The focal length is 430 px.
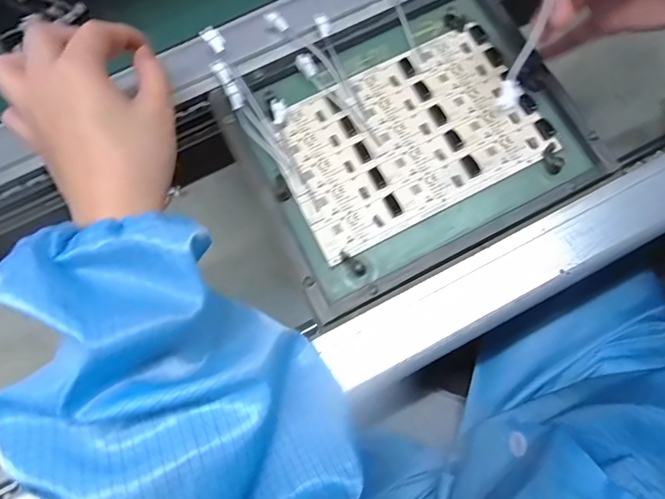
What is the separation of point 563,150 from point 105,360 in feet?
1.048

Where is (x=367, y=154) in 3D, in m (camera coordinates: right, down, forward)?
(0.028, -0.072, 0.319)

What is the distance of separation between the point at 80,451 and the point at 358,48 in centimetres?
32.0

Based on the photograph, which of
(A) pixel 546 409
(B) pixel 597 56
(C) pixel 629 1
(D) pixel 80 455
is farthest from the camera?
(B) pixel 597 56

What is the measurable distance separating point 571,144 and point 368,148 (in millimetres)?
153

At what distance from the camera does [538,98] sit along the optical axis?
0.311 m

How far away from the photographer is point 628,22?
0.271 meters

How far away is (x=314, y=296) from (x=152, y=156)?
13.0 cm

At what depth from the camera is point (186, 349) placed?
250 millimetres

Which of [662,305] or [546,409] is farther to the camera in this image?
[662,305]

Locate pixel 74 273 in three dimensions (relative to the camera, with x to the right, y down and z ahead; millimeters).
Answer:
(-125, 11, 221)

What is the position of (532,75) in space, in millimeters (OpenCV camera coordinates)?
(153, -133, 311)

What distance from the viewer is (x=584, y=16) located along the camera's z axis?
28.4 cm

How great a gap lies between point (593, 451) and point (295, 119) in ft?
1.080

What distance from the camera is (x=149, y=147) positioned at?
0.254m

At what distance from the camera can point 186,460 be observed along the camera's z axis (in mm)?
219

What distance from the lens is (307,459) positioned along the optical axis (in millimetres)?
266

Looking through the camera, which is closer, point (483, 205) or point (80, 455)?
point (80, 455)

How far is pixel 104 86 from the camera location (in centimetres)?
24.4

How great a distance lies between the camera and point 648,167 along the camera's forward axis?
0.963 ft

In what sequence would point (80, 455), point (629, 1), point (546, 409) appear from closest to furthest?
point (80, 455) → point (629, 1) → point (546, 409)

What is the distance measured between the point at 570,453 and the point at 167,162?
1.123 feet

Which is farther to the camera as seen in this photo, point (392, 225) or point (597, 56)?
point (597, 56)
